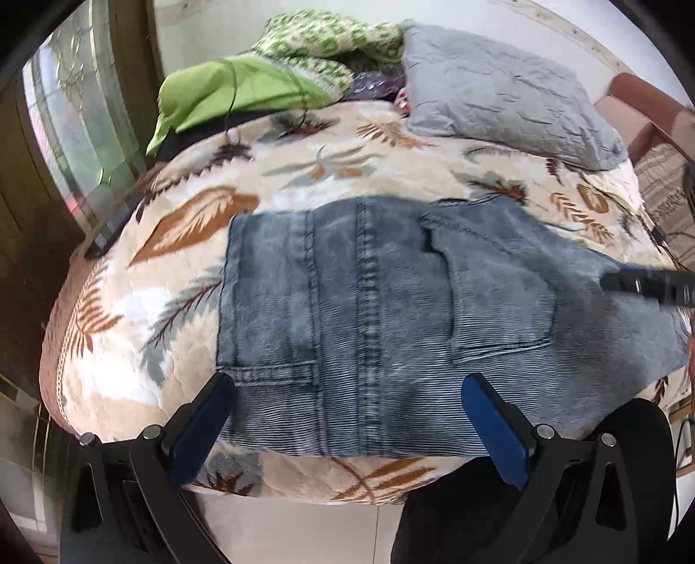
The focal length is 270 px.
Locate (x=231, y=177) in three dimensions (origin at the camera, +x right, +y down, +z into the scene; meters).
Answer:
(-0.165, -0.174, 0.328)

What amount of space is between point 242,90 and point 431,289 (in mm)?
508

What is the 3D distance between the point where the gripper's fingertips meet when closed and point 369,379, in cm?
2.1

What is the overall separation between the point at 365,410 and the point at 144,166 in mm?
1044

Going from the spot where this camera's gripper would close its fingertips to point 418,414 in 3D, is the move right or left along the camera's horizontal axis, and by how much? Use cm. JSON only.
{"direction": "right", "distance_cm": 4.0}

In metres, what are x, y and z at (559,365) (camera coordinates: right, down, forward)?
(0.164, 0.052, 0.152)

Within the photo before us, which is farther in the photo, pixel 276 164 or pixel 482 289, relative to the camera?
pixel 276 164

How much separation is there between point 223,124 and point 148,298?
367 millimetres

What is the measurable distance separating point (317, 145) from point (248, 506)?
2.439ft

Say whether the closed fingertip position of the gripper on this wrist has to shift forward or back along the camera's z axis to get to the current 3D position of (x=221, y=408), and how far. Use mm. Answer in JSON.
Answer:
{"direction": "back", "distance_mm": 40}

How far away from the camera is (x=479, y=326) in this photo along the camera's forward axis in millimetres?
151

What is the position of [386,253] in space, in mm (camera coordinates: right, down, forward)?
(26, -29, 169)

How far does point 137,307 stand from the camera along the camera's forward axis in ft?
0.627

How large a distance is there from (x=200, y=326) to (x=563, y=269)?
34.7 cm

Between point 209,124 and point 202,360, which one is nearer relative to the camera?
point 202,360

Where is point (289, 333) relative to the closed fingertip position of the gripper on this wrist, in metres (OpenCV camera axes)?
(-0.033, -0.014, 0.022)

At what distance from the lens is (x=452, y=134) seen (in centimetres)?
45.5

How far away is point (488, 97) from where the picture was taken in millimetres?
383

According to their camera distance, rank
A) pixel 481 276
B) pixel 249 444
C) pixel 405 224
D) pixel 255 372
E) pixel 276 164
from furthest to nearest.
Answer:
pixel 276 164 → pixel 405 224 → pixel 481 276 → pixel 255 372 → pixel 249 444

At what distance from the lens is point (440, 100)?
41.0cm

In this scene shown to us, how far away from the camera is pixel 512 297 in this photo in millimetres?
168

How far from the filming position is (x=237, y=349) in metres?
0.152

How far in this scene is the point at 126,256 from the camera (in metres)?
0.233

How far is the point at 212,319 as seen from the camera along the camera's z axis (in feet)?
0.617

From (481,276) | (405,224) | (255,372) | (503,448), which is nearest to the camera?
(503,448)

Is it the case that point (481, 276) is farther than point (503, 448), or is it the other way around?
point (481, 276)

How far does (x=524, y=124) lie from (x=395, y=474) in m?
0.663
